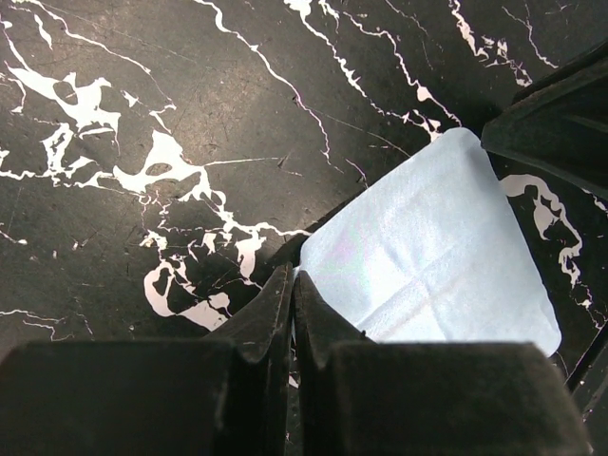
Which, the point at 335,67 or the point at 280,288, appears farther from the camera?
the point at 335,67

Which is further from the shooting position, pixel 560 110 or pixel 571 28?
pixel 571 28

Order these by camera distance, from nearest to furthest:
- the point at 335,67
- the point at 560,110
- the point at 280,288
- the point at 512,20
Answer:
the point at 280,288 < the point at 560,110 < the point at 335,67 < the point at 512,20

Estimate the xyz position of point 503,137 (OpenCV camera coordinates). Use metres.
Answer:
(0.090, -0.041, 0.161)

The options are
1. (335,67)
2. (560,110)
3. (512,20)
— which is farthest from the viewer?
(512,20)

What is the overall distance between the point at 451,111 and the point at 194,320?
15.6 cm

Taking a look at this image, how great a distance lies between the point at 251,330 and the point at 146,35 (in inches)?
4.96

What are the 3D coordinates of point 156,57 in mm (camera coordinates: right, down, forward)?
(-56, -69, 147)

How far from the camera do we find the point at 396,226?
176 millimetres

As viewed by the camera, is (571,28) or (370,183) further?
(571,28)

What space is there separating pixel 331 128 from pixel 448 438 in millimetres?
152

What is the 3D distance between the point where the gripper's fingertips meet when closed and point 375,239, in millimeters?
47

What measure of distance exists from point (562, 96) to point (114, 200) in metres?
0.175

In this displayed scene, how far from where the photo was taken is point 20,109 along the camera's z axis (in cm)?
13.5

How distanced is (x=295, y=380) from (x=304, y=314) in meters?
0.086

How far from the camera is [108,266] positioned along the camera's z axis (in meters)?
0.146

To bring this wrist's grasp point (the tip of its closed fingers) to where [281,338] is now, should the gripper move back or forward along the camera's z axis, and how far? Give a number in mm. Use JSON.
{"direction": "back", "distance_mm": 64}

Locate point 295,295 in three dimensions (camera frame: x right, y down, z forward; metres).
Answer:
(0.000, 0.021, 0.118)

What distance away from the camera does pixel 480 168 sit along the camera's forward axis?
0.187m

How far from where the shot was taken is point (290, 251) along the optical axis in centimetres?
16.5

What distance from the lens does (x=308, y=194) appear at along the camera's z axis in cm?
16.6

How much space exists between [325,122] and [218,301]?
91 mm

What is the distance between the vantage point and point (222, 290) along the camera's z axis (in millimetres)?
158

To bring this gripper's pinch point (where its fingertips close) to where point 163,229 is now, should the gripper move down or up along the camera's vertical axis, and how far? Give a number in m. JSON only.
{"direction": "up", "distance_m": 0.019}

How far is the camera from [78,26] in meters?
0.139

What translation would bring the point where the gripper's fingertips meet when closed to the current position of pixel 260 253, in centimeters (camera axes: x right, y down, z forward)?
(-1.4, -0.9, 1.2)

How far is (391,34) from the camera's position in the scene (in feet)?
0.567
